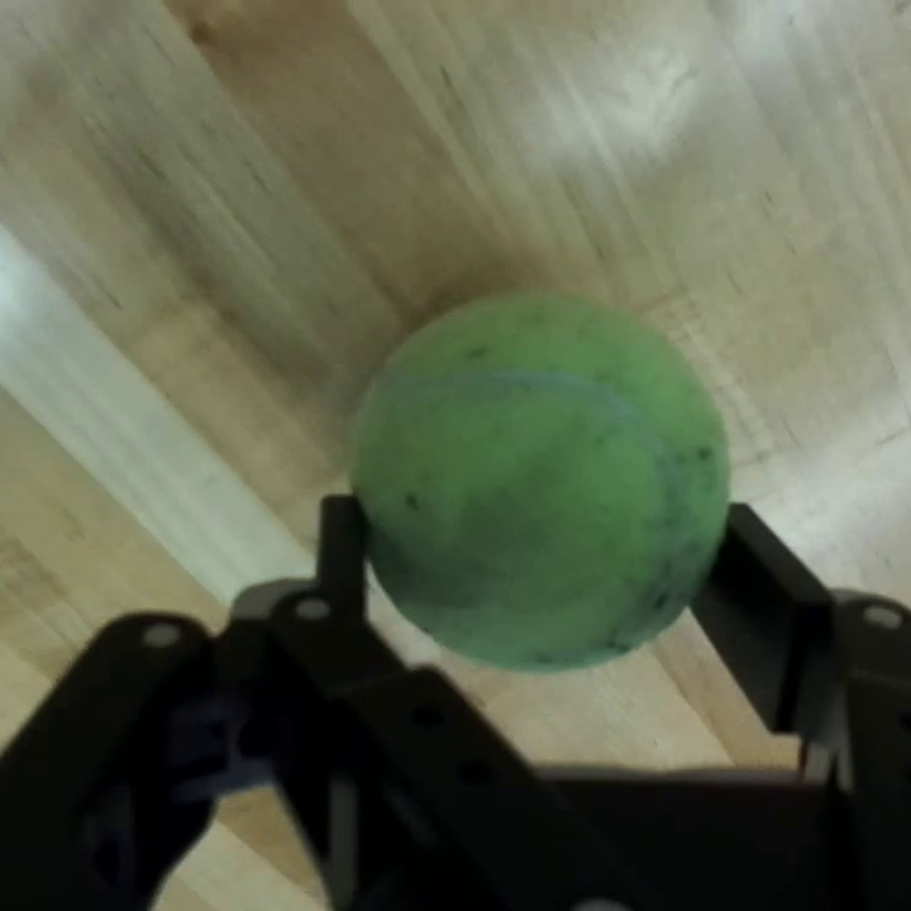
Compared to 80 mm, is the green ball wider?
A: No B: Yes
A
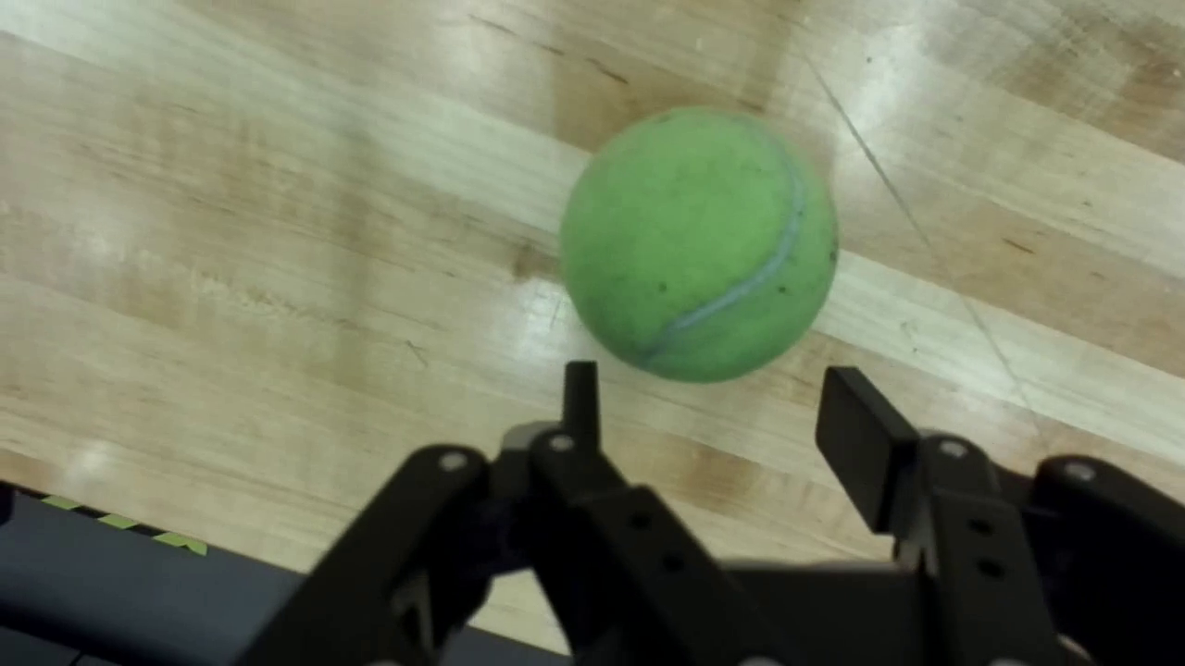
Compared to 100 mm, is the green tennis ball wider?
A: Yes B: No
B
